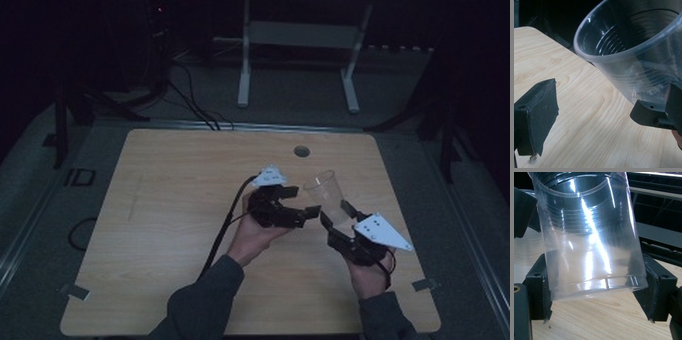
How far off is the cup at column 591, row 242 from whoever took this picture? In centimetres, please. No need to be exact. Number only.
7
How far off is the point at column 668, row 217 from whoever took this picture? In centimetres, please. No need to be exact. Number only.
178
How far off is the point at column 565, row 243 from whoever took this picture? In centimetres, please. No need to be exact. Number only.
7
How far off is the point at column 600, row 251 from whoever took this picture? In centimetres, please. No need to be exact. Number only.
7
How far off is the point at column 569, row 324 from whoever took this picture? In centimetres, please. No need to be exact. Number only.
24
How far off is the point at column 534, row 285 from whoever took this picture? In centimetres, please. No need to be exact. Number only.
7
How far does the camera sit from the point at column 613, row 219? In centimetres, please. No need to be exact. Number only.
7
depth from camera for the point at column 514, row 226
In centimetres, please. No need to be exact. Number only.
7
